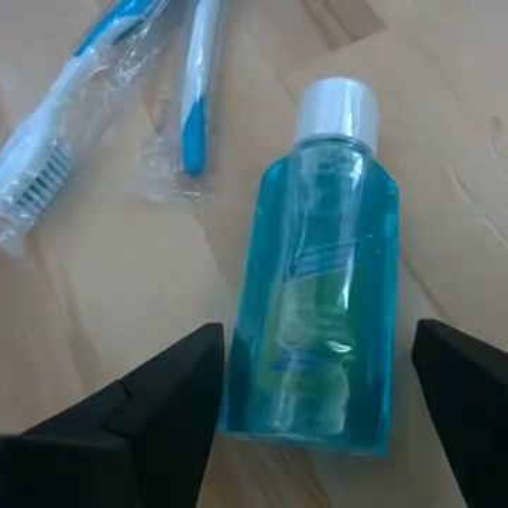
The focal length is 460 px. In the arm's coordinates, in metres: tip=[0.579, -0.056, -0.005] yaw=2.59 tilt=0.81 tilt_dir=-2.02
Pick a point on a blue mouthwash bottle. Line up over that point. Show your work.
Blue mouthwash bottle: at (311, 305)
Going straight down, the gripper lands at: (327, 338)
Offset right in the picture ≈ -0.003 m
Offset up in the picture ≈ 0.003 m
Picture right, in the arm's axes = (cos(yaw), sin(yaw)) = (cos(2.59), sin(2.59)) = (-0.852, 0.524)
Picture up, in the arm's axes = (-sin(yaw), cos(yaw)) = (-0.524, -0.852)
Move = offset right * picture right + offset up * picture up = -0.003 * (-0.852, 0.524) + 0.003 * (-0.524, -0.852) = (0.001, -0.004) m
Target = tip + move = (0.579, -0.056) + (0.001, -0.004) = (0.580, -0.060) m
Length of the move = sqrt(0.001^2 + (-0.004)^2) = 0.004 m
Lined up already (within 0.02 m)? 0.004 < 0.02, so yes
